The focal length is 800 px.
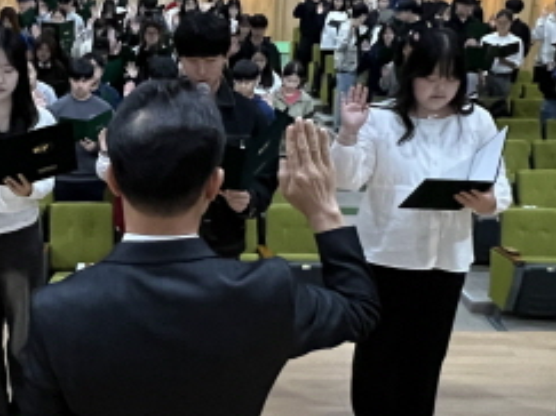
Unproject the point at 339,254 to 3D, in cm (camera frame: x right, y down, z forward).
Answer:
(10, 8, 142)

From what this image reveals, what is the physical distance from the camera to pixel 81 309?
1.11 metres

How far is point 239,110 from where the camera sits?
10.5 feet

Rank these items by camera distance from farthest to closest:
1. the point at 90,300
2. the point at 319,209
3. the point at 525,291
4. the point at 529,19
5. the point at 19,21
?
the point at 529,19 → the point at 19,21 → the point at 525,291 → the point at 319,209 → the point at 90,300

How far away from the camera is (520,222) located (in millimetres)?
5244

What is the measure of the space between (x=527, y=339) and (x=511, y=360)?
1.12 ft

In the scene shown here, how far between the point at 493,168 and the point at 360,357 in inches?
37.9

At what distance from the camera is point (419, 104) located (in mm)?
2966

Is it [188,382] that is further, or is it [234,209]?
[234,209]

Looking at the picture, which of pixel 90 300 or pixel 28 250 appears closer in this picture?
pixel 90 300

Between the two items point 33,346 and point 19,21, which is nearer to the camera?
point 33,346

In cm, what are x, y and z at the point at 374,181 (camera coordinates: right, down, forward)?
(34, -10, 302)

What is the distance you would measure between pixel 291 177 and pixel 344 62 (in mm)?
8510

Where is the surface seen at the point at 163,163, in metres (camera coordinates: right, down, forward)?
(-0.16, -0.06, 1.11)

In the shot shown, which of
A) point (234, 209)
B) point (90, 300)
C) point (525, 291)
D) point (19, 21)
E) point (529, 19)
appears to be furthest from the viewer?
point (529, 19)

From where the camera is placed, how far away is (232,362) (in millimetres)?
1163

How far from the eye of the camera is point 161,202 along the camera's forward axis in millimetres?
1139

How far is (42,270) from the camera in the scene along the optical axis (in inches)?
122

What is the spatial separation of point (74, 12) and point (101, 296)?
11287 millimetres

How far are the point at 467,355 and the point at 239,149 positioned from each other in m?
2.37

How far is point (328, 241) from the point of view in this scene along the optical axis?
1.43 meters

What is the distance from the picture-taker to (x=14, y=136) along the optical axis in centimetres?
248

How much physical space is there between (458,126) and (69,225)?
250cm
